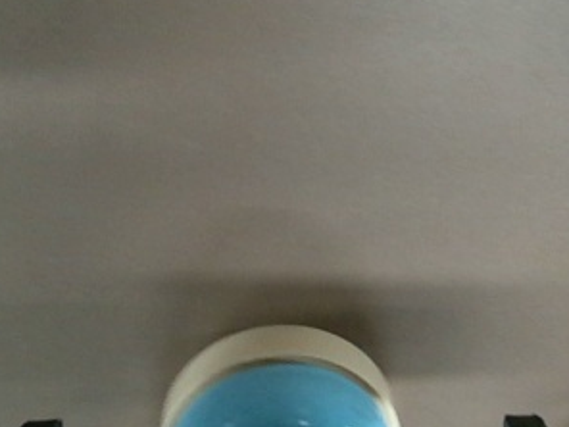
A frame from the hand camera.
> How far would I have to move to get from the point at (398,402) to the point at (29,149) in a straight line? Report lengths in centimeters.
11.9
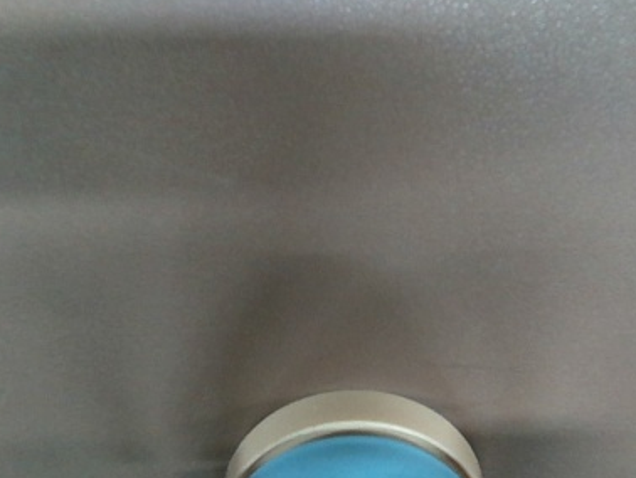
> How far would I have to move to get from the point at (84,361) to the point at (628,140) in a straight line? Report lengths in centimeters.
12.4
